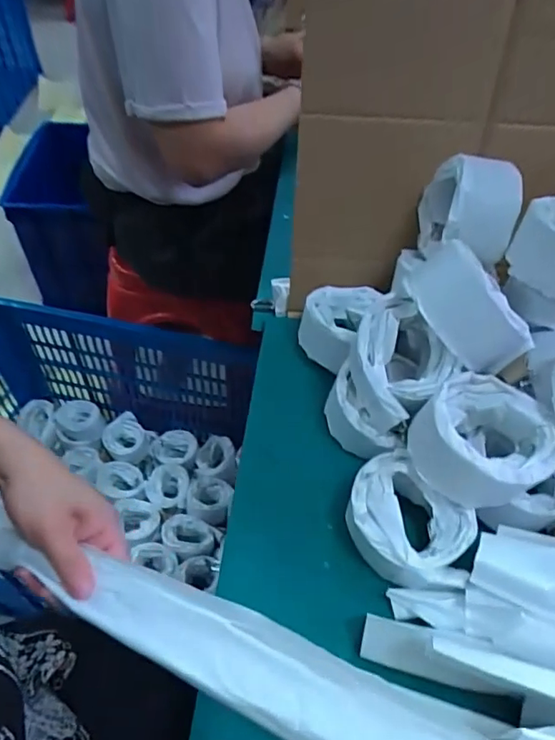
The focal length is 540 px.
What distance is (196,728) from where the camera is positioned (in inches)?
13.46

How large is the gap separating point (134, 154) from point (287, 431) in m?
0.535

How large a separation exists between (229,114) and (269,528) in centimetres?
56.5

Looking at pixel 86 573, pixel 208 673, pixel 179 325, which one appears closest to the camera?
pixel 208 673

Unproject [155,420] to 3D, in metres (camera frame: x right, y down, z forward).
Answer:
(-0.300, 0.127, 1.319)

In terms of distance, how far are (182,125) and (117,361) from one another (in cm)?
57.7

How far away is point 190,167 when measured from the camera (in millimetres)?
791

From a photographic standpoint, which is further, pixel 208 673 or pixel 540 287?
pixel 540 287

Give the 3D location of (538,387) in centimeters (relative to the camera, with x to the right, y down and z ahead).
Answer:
(21.3, 1.6, 44.4)

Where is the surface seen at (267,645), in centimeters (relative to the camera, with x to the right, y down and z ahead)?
(-0.6, 16.4, 31.0)

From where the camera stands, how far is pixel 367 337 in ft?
1.490

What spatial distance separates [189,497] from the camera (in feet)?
3.786

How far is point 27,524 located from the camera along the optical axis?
0.374 metres

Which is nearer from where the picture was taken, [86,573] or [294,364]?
[86,573]

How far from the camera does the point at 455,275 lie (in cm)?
41.0

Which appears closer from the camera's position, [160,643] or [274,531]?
[160,643]

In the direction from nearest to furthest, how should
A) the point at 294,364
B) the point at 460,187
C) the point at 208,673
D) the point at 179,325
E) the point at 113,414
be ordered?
the point at 208,673
the point at 460,187
the point at 294,364
the point at 179,325
the point at 113,414

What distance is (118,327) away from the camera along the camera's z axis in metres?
1.087

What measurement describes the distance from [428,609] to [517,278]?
0.288 metres

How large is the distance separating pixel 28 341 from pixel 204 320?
0.406m

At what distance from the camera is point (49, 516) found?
36.9 centimetres

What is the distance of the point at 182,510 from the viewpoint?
3.701ft

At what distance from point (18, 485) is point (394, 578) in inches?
11.28
